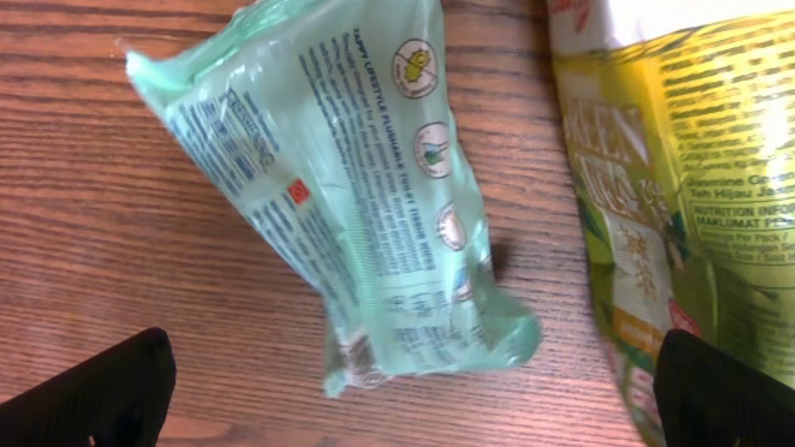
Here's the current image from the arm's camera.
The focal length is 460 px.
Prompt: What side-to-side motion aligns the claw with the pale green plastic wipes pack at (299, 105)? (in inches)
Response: Left by 1.0 inches

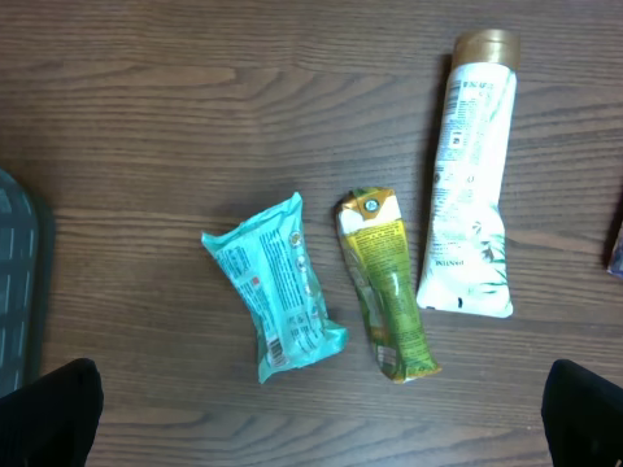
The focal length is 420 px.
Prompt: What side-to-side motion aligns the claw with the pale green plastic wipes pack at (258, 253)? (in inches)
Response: Left by 1.6 inches

